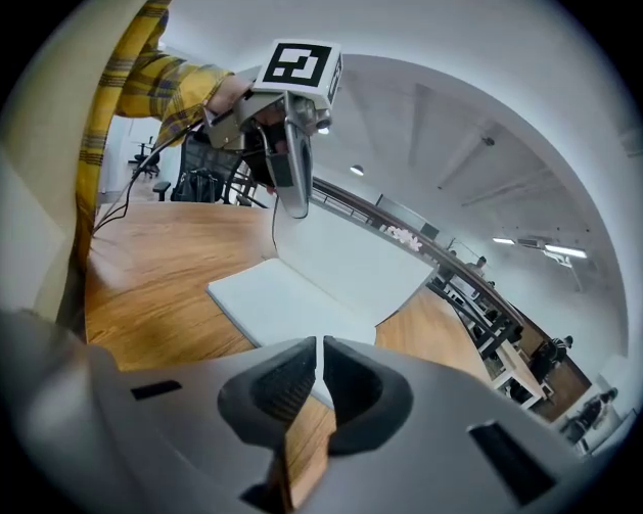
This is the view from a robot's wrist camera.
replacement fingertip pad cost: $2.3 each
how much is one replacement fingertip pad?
$2.3 each

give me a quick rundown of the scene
A wrist or hand-held gripper camera looks over a wooden table with an open, blank book on it. Someone's arm reaches in from the upper left with a second gripper device carrying a black and white marker. Behind is a bright office with chairs, desks and a few people in the distance.

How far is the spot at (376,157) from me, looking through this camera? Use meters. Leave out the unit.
4.47

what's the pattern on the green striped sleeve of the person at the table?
The sleeve isn't green striped, it's a yellow and dark plaid.

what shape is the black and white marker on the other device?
The marker is square.

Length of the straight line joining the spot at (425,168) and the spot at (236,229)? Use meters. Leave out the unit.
5.48

